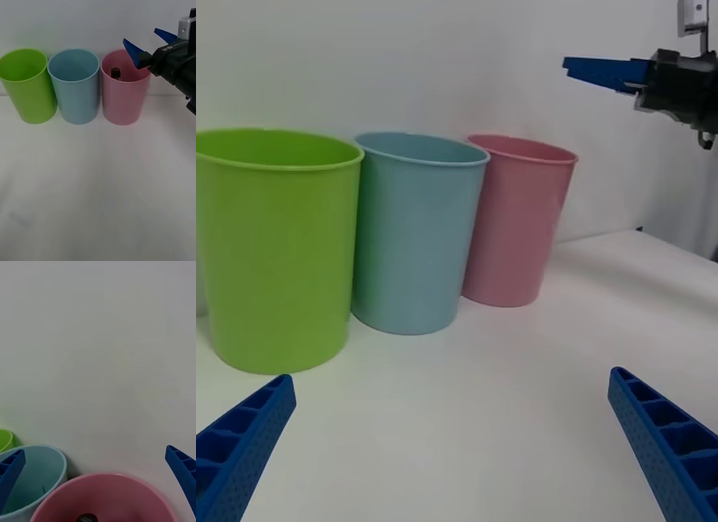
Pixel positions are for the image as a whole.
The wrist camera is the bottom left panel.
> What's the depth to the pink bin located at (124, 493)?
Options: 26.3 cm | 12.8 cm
26.3 cm
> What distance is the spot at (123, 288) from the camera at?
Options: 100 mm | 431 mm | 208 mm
208 mm
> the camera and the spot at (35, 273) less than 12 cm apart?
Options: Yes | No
No
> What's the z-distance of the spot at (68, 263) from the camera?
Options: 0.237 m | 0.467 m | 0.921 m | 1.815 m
0.237 m
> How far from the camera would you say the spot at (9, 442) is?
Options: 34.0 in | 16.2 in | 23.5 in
16.2 in
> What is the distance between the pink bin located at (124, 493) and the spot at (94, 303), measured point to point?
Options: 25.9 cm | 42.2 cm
25.9 cm
